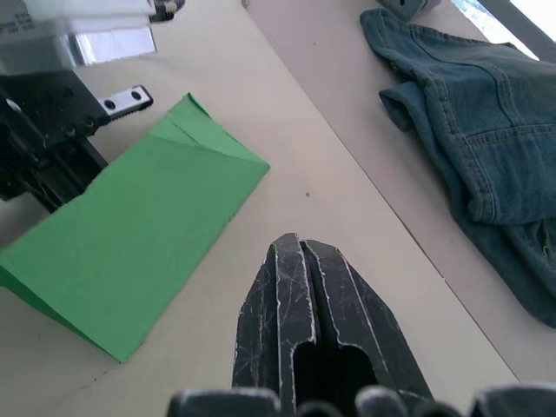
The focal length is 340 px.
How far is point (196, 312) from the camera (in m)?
0.179
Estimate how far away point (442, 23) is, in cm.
48.9
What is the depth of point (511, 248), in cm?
28.9
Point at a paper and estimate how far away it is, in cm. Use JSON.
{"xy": [101, 267], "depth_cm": 15.3}
